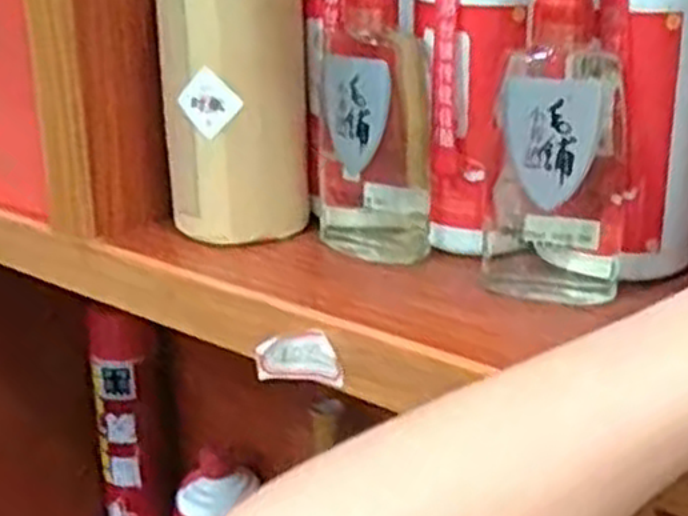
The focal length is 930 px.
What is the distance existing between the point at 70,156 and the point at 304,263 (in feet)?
0.468

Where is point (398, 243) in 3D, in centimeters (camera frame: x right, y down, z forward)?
(2.8, -0.8, 48.7)

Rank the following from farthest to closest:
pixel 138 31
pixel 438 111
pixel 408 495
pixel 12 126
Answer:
pixel 12 126 > pixel 138 31 > pixel 438 111 > pixel 408 495

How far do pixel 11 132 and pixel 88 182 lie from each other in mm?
142

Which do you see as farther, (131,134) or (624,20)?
(131,134)

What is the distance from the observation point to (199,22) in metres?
0.472

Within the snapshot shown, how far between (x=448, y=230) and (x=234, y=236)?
11.8 cm

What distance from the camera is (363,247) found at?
19.78 inches

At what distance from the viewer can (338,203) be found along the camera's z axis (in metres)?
0.505

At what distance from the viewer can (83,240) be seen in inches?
20.96

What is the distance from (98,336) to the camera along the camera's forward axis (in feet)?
2.965

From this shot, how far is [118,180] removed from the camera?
1.753ft

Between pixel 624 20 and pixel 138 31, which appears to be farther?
pixel 138 31

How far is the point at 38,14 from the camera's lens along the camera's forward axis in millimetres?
489

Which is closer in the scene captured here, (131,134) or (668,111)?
(668,111)

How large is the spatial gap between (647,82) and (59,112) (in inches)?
12.03

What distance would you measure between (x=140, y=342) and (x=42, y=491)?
0.210 meters

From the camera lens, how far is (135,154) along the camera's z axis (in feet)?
1.745

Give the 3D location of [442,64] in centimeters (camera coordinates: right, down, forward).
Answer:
(4.8, -9.5, 45.4)

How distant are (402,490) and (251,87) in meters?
0.275

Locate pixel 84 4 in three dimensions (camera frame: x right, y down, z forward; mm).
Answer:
(-134, -131, 487)

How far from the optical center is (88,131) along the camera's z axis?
0.516 meters

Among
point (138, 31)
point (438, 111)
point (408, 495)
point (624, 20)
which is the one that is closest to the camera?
point (408, 495)
